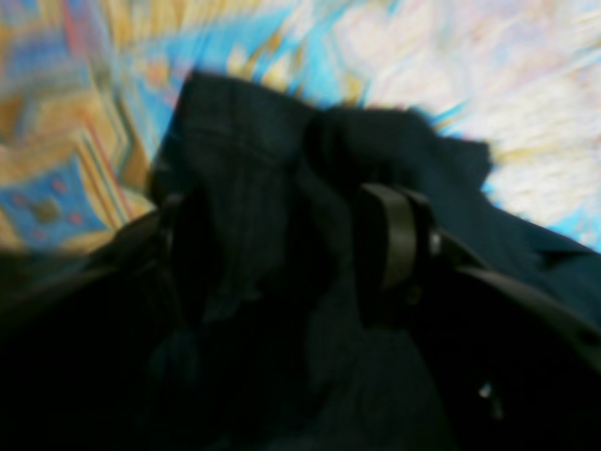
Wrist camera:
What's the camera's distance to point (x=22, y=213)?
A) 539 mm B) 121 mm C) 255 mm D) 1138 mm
B
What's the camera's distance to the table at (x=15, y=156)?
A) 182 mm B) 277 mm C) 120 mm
C
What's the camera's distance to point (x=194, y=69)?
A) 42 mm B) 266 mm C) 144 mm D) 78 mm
C
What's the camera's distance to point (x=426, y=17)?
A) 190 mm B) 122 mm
A
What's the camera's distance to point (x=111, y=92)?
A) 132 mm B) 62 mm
A
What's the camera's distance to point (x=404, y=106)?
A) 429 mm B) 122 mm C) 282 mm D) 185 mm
D
